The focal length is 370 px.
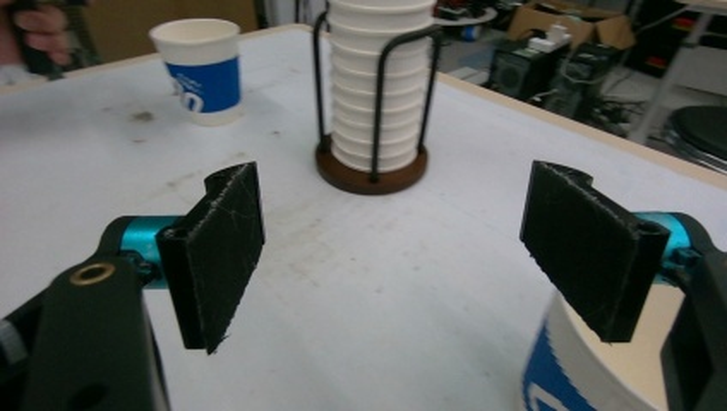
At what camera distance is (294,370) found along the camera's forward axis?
202 mm

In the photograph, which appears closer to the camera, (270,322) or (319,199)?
(270,322)

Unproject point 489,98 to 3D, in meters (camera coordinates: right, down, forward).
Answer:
(0.161, -0.136, 0.474)

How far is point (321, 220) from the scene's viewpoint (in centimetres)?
29.3

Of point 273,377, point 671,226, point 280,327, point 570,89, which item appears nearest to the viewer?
point 671,226

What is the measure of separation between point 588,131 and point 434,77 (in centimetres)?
22.5

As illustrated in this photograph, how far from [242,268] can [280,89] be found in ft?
1.401

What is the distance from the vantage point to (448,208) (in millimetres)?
308

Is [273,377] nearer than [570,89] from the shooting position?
Yes

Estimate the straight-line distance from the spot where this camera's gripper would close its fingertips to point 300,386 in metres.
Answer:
0.129

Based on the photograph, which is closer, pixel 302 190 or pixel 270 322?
pixel 270 322

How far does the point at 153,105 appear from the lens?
0.436 meters

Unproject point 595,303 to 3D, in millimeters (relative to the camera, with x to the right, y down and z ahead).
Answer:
(50, 22, 80)

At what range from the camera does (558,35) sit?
151.6cm

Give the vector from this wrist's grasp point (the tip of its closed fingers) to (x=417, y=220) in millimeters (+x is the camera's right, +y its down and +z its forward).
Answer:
(34, 6, 184)

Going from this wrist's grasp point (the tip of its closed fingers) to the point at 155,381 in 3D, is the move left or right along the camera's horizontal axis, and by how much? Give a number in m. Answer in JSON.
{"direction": "left", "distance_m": 0.035}

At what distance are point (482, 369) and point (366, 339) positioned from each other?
0.218 feet

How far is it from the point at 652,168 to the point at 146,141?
0.504 m

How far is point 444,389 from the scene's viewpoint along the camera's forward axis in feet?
0.643

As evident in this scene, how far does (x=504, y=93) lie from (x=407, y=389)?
1598 mm

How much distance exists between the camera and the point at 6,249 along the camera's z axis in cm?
26.3

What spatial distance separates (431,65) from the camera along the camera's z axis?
0.298 meters

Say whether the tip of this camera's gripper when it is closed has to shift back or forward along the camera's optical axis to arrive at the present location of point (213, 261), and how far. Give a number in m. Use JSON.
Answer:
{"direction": "back", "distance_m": 0.036}

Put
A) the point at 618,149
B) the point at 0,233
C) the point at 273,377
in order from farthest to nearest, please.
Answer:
the point at 618,149, the point at 0,233, the point at 273,377

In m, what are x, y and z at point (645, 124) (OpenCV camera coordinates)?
(1.179, -0.337, 1.545)

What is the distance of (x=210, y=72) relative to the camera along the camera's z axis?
0.361 m

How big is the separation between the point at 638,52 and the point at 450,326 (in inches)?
113.44
